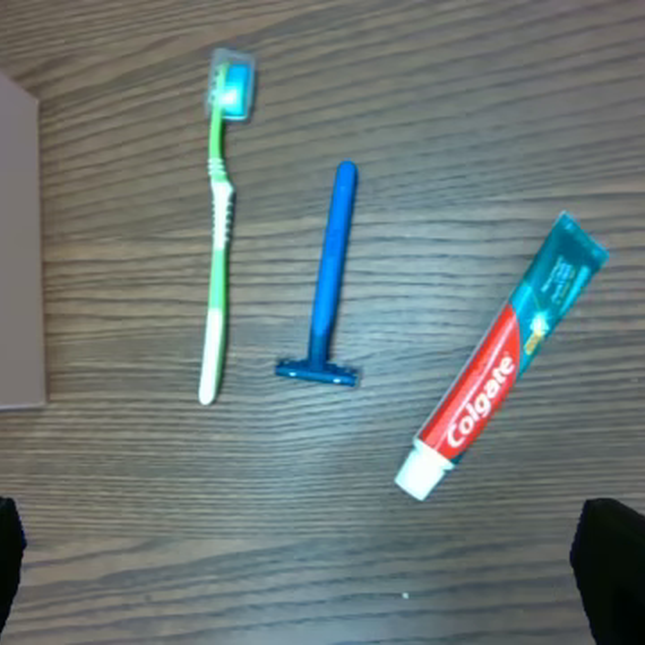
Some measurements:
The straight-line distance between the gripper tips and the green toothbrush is 27.8 cm.
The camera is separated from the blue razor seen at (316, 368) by 28.8 cm.
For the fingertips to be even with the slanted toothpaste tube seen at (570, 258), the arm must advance 18.4 cm.
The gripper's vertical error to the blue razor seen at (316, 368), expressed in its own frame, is 7.0 cm down.
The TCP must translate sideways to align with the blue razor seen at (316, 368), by 1.2 cm right.
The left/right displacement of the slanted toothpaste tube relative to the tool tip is 12.9 cm right.
